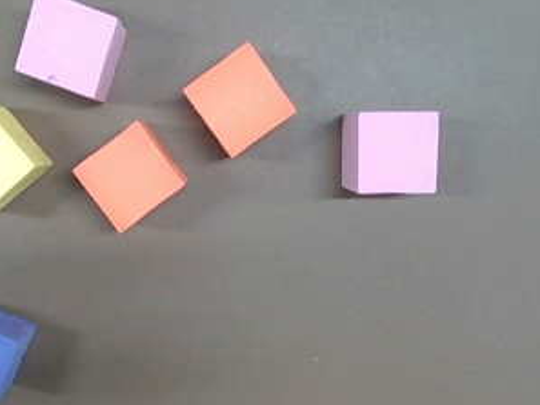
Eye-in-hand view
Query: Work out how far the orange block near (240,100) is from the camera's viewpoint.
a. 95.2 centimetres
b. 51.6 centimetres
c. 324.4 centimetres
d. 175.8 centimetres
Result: b
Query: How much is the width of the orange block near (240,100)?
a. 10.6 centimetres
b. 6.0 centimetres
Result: b
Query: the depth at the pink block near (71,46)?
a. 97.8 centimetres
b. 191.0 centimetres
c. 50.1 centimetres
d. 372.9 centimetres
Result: c
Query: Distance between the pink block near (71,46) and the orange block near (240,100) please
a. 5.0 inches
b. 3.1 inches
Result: a
